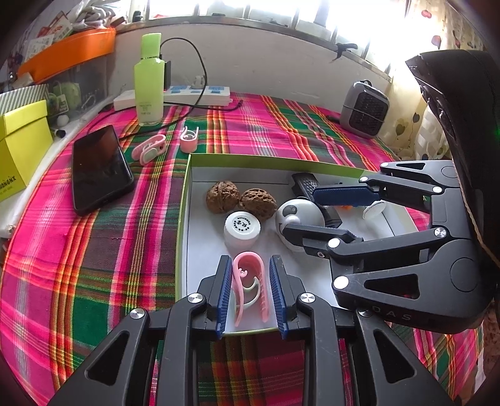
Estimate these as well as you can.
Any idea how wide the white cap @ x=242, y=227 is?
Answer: around 0.026 m
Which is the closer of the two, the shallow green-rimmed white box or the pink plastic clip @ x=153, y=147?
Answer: the shallow green-rimmed white box
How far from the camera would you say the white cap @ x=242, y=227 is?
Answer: around 0.141 m
